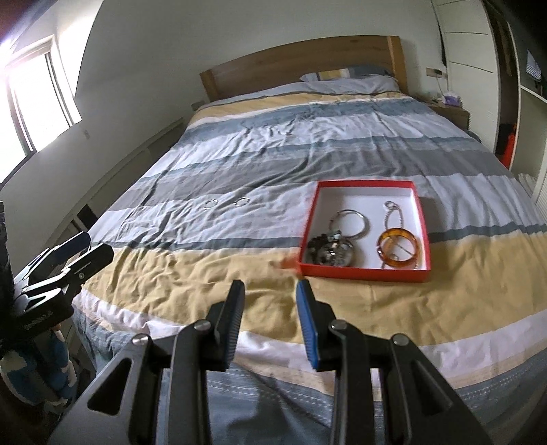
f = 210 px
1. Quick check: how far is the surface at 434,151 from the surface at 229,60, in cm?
186.6 cm
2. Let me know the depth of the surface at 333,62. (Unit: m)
1.252 m
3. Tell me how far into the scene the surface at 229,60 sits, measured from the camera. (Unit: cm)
143.9 cm
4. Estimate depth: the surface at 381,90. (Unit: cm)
107.9 cm
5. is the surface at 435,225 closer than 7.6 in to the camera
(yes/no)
No
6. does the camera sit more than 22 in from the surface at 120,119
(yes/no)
Yes
